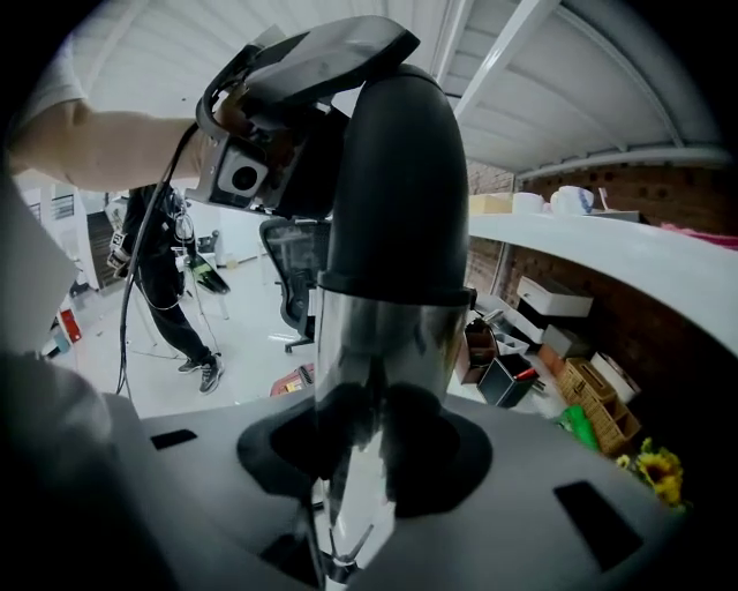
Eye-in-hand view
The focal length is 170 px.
Question: Compare the depth of the surface at 505,224 and the surface at 308,330; which is closer to the camera?
[A] the surface at 505,224 [B] the surface at 308,330
Answer: [A]

Question: How distant is the surface at 499,388 from the surface at 275,336?
[A] 270.3 centimeters [B] 167.4 centimeters [C] 436.6 centimeters [D] 705.2 centimeters
Answer: [B]

Question: How far apart, point to point, are the surface at 505,224 and the surface at 499,379?
[A] 32.9 centimeters [B] 15.2 centimeters
Answer: [A]

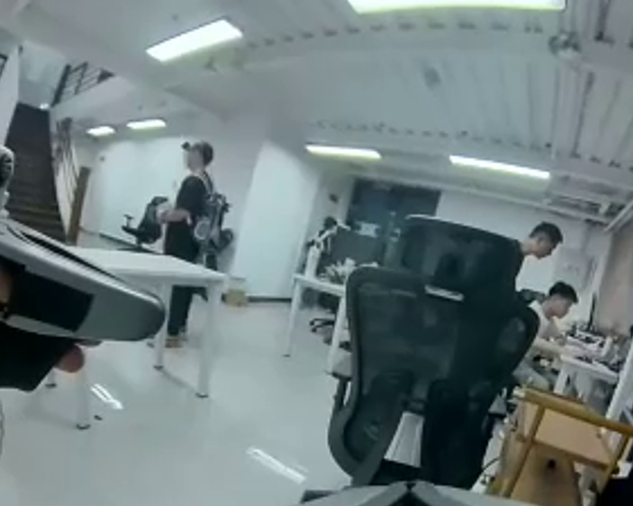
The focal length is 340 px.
Question: Compare the depth of the surface at 261,428 and the surface at 170,247; which is closer to the camera?
[A] the surface at 170,247 [B] the surface at 261,428
Answer: [B]

Question: How distant is the surface at 170,247 from the surface at 231,59?
[A] 91.8 centimeters [B] 200.9 centimeters [C] 42.0 centimeters
Answer: [B]

Question: How far apart, point to point, are the surface at 609,68 and the surface at 191,486?
[A] 534.0 centimeters [B] 321.8 centimeters
Answer: [B]

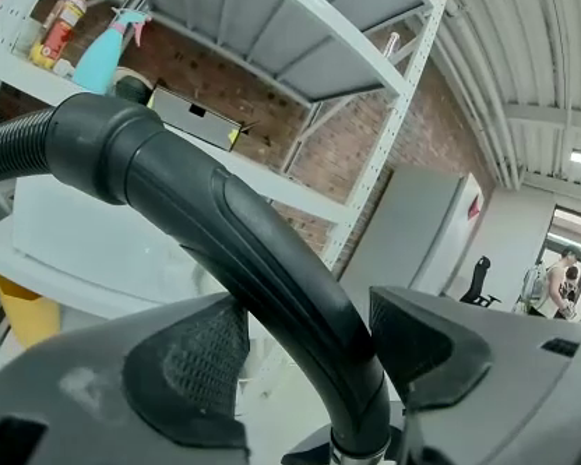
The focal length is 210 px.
Question: Compare the depth of the handle located at 235,238 and the surface at 475,176; which is closer to the camera?
[A] the surface at 475,176 [B] the handle located at 235,238
Answer: [B]

Question: How distant is the handle located at 235,238 from the surface at 228,231?
Answer: 0.4 centimeters

Question: How far apart, point to point, are the surface at 349,162 and the surface at 475,176?
[A] 134.8 centimeters [B] 233.2 centimeters
Answer: [B]

